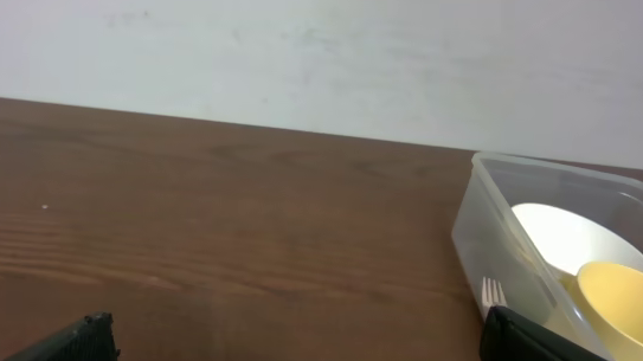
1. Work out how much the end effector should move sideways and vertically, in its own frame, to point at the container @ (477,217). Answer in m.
0.173 m right / 0.102 m down
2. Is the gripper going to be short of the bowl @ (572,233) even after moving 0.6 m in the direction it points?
no
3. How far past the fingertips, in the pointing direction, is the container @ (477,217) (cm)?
23.7 cm
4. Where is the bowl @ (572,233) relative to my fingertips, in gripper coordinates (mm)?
278 mm right / 128 mm down / 250 mm forward
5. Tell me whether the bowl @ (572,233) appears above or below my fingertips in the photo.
above
